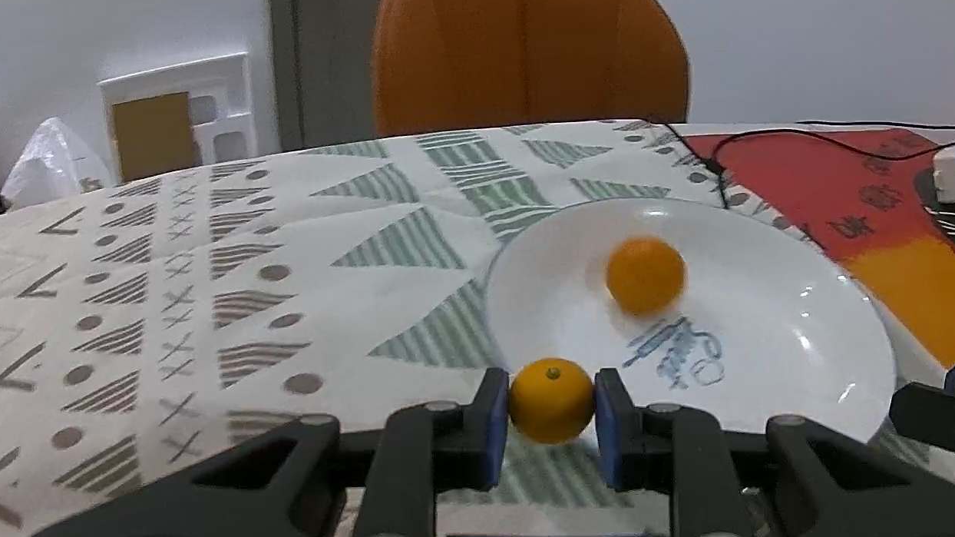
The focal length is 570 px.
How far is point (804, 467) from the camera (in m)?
0.076
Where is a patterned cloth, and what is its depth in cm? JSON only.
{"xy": [131, 331], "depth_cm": 24.9}
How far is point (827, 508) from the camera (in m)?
0.063
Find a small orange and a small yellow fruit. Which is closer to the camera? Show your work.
Small orange: pixel (643, 269), depth ~ 29.2 cm
Small yellow fruit: pixel (550, 393), depth ~ 13.6 cm
Compare the depths: 13.6 < 29.2
Answer: small yellow fruit
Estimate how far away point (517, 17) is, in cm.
74.5
